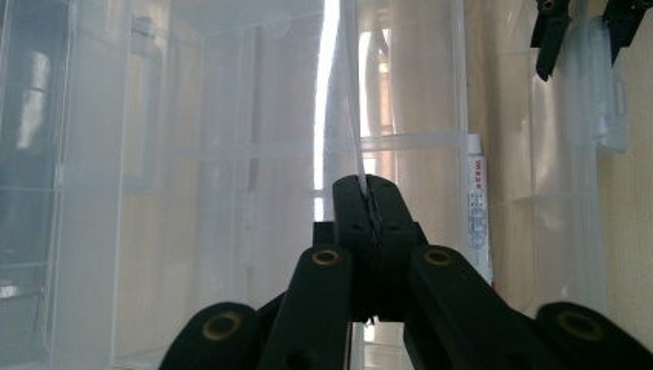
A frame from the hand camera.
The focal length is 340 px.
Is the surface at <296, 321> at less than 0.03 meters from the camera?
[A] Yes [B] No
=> B
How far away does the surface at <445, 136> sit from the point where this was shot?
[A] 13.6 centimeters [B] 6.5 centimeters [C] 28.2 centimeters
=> C
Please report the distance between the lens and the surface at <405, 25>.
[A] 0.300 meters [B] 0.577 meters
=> A
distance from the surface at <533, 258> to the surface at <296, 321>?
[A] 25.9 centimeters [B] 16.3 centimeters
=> A
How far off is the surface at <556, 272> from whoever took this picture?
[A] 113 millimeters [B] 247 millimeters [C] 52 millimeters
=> B
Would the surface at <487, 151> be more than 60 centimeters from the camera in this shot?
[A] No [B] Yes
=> A
